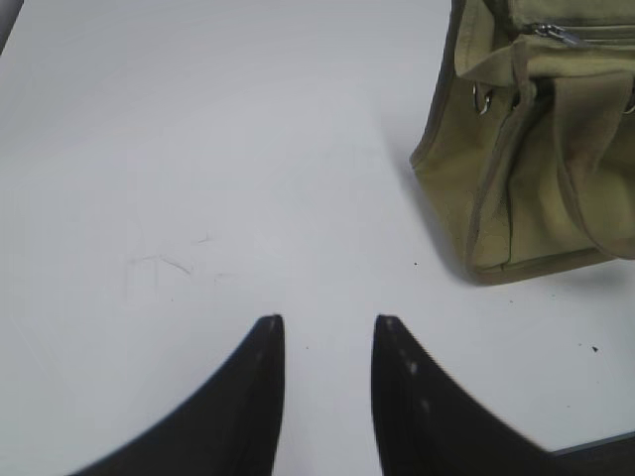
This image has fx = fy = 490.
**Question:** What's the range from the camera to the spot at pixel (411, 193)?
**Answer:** Roughly 0.485 m.

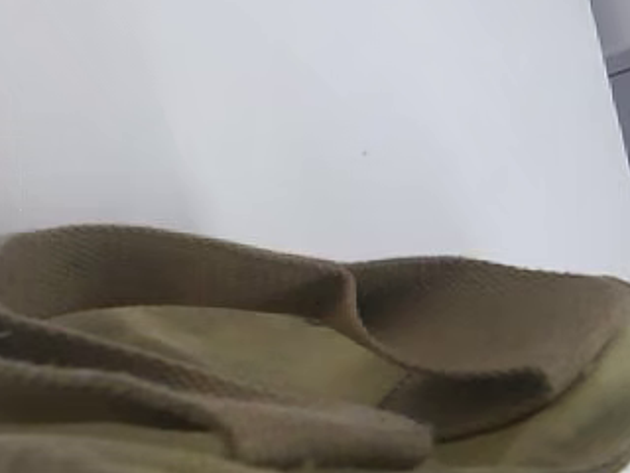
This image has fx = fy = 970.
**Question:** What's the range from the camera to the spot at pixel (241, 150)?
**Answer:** Roughly 0.407 m.

